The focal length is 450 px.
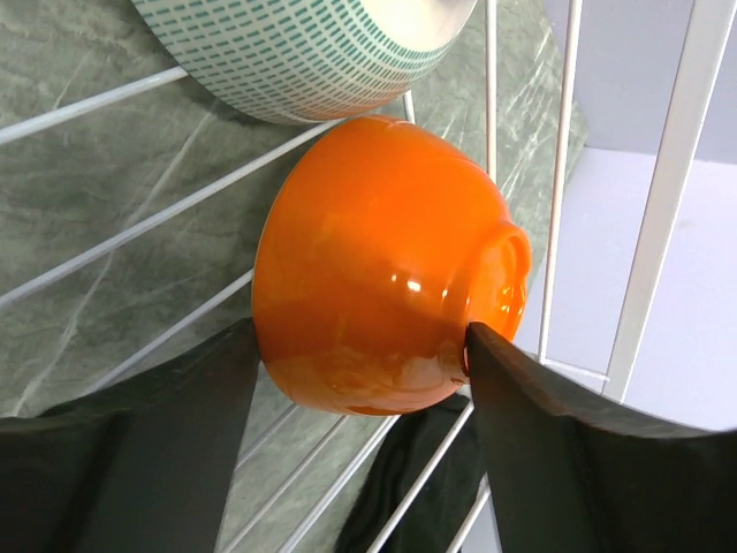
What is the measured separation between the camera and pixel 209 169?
0.14 metres

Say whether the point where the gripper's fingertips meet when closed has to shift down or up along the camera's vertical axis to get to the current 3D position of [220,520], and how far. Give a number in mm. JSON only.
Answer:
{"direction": "down", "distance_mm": 44}

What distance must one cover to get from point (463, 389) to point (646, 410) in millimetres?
184

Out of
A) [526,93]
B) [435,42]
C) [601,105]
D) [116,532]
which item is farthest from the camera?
[601,105]

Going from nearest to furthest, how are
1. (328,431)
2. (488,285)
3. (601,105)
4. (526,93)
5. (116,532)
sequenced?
(116,532) → (488,285) → (328,431) → (526,93) → (601,105)

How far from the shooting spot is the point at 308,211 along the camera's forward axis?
0.404 ft

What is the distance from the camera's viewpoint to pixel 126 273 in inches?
5.26

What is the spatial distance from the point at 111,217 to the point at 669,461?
5.37 inches

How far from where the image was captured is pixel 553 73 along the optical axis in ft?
1.10

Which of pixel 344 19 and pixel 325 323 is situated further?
pixel 325 323

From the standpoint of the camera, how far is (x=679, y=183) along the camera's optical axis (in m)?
0.15

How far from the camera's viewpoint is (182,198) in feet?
0.46

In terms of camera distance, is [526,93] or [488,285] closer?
[488,285]

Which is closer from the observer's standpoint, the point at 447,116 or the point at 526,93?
the point at 447,116

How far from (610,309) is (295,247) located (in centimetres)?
39.8

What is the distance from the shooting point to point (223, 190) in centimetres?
15.1

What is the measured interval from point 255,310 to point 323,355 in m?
0.02

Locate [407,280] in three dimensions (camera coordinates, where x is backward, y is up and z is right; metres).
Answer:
(-0.122, -0.002, 0.008)

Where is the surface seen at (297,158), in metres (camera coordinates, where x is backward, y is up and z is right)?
(-0.171, 0.044, -0.030)

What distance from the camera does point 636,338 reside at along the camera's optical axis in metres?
0.20

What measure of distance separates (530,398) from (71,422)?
0.250 ft

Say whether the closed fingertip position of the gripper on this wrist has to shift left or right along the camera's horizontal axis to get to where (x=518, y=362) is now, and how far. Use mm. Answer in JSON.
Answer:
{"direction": "right", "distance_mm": 38}

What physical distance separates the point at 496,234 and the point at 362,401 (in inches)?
2.58

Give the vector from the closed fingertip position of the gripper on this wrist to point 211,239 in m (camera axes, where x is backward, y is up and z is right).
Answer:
(-0.004, 0.030, -0.051)

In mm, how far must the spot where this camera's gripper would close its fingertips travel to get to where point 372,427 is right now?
149

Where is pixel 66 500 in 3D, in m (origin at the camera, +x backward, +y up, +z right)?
(-0.061, -0.031, -0.042)

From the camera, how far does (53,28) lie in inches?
4.10
